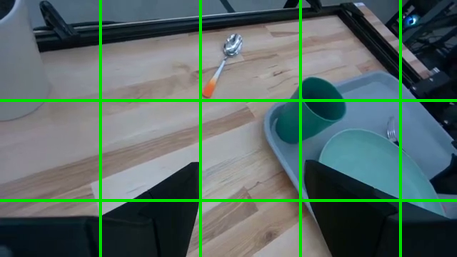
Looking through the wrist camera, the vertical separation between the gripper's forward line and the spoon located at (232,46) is 2 inches up.
